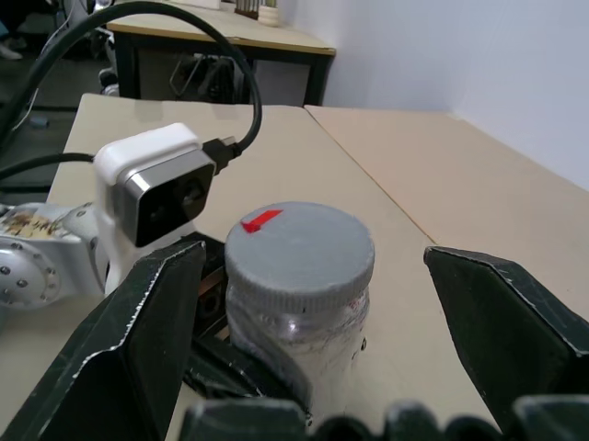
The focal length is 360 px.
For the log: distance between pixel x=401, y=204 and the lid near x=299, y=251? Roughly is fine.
Best guess: 38 centimetres.
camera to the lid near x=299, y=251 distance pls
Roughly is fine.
I'd say 12 centimetres.
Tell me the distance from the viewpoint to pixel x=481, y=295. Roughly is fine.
It's roughly 8 centimetres from the lens.
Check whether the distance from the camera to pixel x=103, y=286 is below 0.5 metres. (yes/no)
yes
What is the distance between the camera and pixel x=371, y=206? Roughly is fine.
46 centimetres, roughly.
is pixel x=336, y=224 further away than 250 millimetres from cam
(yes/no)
no
